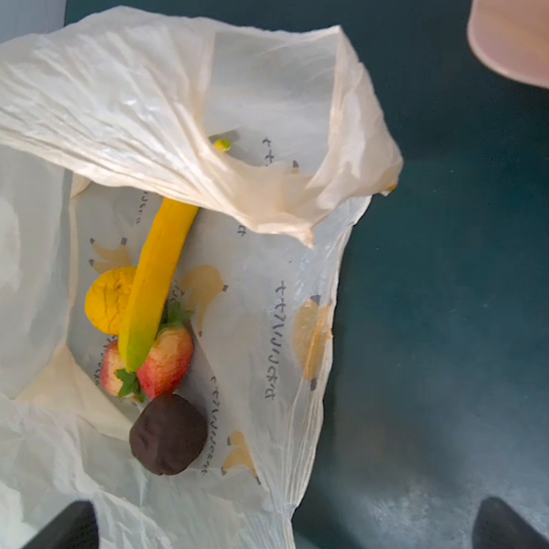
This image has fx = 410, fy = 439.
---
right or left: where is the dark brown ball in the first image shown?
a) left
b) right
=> a
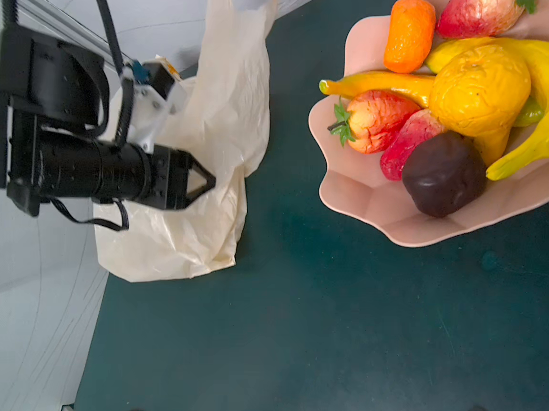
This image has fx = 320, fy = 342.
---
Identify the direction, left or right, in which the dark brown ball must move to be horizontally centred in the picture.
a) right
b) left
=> b
